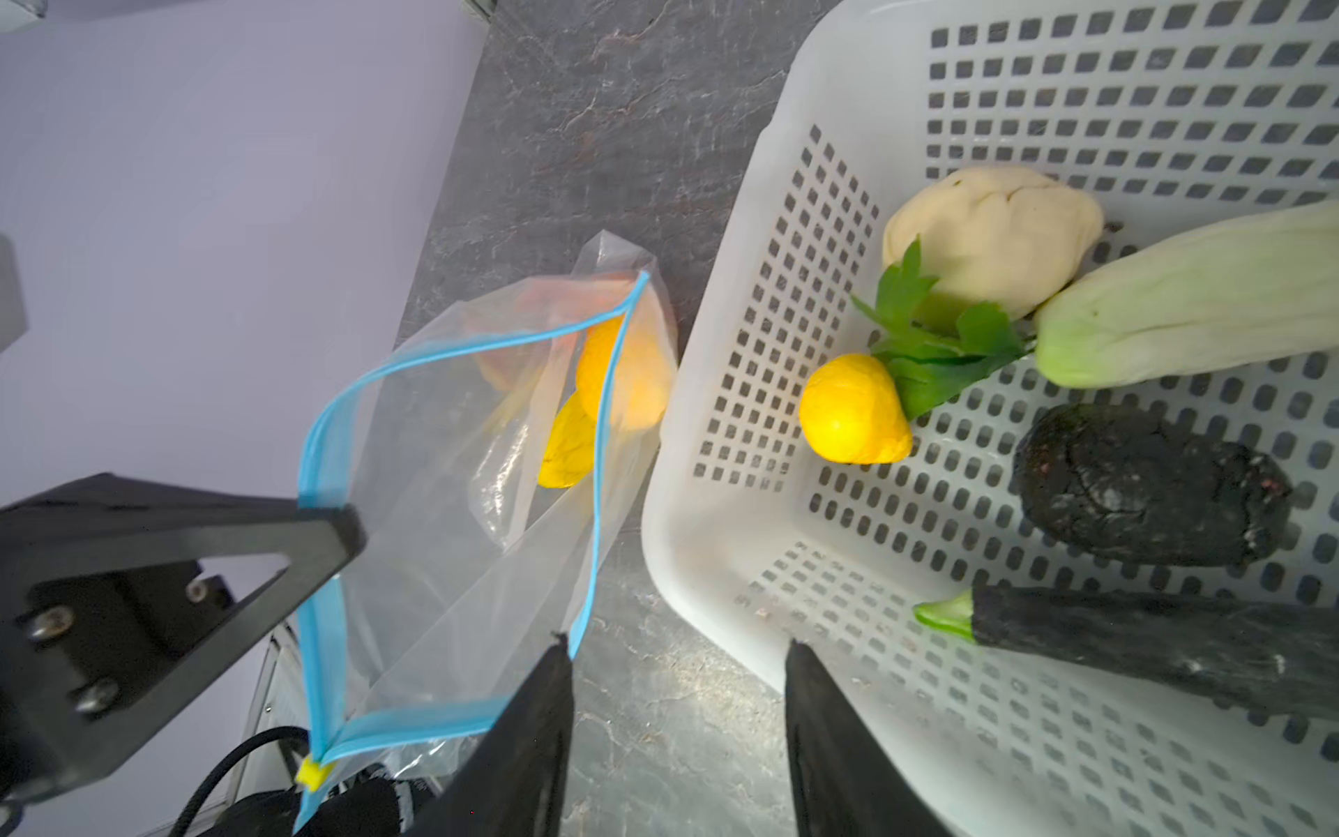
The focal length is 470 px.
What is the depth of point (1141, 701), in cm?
19.5
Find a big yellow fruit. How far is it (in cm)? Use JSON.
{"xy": [853, 420], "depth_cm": 22.5}
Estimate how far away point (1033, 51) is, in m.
0.18
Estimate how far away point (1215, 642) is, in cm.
16.6
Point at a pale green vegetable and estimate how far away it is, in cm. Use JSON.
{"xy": [1224, 298], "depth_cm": 17.1}
